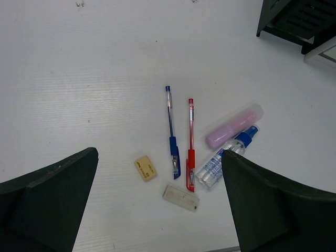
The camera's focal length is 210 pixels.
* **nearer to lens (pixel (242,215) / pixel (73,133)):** pixel (242,215)
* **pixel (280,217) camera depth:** 7.1 centimeters
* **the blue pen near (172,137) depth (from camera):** 31.8 centimeters
